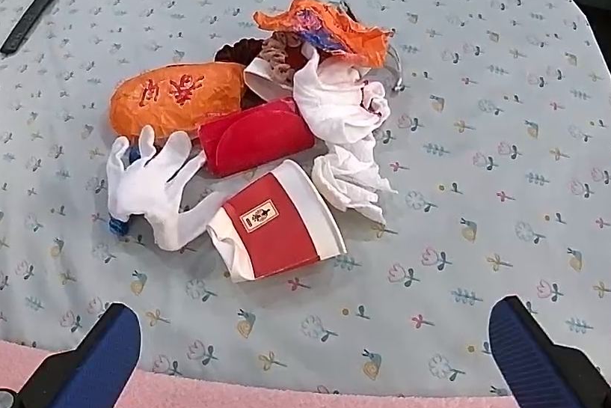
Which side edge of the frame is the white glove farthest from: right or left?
right
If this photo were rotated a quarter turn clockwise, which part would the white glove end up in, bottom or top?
top
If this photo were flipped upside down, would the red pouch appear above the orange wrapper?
yes
